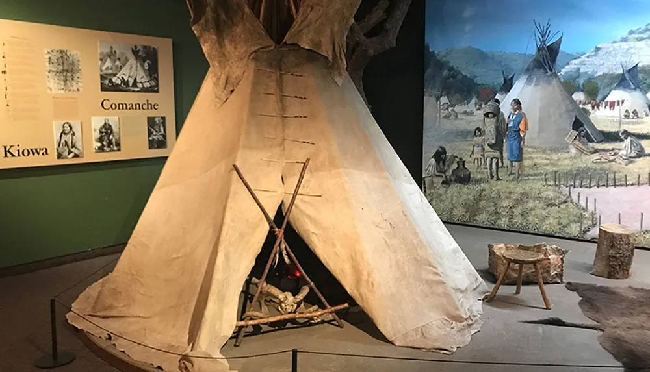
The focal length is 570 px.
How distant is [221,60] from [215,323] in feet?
5.51

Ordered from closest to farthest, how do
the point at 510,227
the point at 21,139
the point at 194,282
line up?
the point at 194,282 < the point at 21,139 < the point at 510,227

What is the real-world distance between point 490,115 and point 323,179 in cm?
364

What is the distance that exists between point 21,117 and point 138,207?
1.41 m

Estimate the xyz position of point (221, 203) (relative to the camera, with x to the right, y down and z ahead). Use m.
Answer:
(-0.59, 0.10, 3.26)

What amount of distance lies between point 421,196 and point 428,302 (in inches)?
34.4

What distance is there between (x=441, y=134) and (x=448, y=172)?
0.46 meters

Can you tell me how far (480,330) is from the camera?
3527mm

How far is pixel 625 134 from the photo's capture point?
223 inches

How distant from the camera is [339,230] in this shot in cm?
334

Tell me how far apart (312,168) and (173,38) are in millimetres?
2967

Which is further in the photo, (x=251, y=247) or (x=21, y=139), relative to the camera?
(x=21, y=139)

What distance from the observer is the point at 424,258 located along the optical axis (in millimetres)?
3482

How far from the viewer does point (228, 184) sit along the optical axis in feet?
10.8

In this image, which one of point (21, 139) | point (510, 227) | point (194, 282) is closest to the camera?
point (194, 282)

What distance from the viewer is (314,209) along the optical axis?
11.1 ft

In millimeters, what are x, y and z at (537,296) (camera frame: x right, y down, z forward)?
(1558, 811, 4199)

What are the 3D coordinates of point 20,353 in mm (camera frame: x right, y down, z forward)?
(-1761, 970, 3307)

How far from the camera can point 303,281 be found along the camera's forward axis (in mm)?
3928

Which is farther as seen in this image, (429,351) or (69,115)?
(69,115)

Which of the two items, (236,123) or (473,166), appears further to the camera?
(473,166)

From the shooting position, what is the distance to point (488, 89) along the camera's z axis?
646 cm

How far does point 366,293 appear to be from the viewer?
10.7ft
